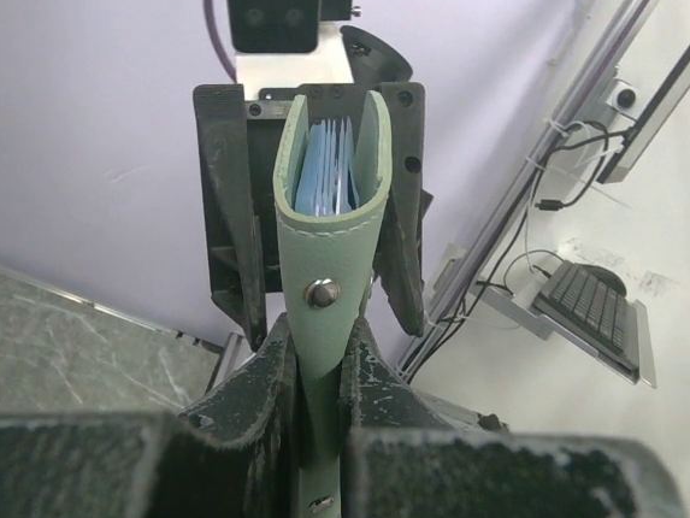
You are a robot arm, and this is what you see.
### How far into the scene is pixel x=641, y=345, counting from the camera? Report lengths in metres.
Estimated at 0.694 m.

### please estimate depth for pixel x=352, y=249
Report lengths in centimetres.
Pixel x=352, y=249 sits about 10.1 cm away.

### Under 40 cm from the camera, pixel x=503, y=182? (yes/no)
No.

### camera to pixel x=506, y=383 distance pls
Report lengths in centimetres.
About 115.7 cm from the camera.

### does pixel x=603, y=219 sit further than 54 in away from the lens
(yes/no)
No.

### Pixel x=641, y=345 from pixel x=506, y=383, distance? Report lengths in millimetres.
I'd say 492 mm.

